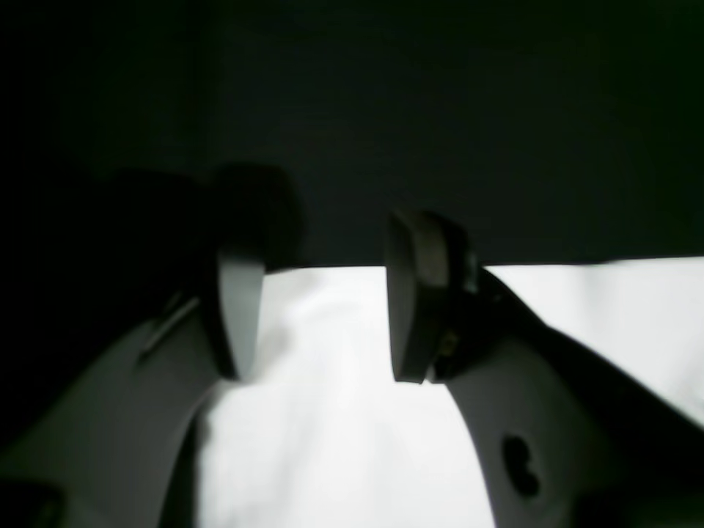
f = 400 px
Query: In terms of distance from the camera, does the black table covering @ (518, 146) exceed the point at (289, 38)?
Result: yes
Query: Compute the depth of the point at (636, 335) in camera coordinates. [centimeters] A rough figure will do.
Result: ~25 centimeters
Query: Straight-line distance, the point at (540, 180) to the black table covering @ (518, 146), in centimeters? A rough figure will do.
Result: ~2 centimeters
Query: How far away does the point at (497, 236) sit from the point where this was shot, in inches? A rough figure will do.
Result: ~8 inches
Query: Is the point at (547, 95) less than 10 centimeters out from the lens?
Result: no
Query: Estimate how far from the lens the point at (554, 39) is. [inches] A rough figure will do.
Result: ~9 inches
